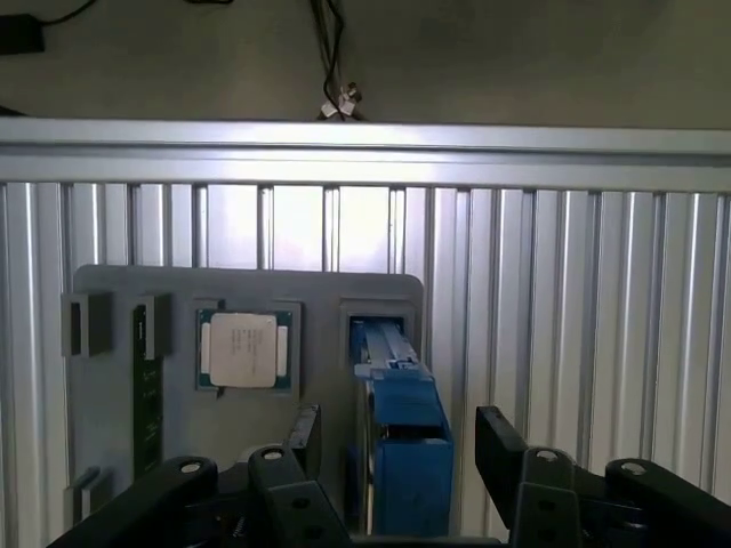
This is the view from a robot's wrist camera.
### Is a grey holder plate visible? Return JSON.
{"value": true}

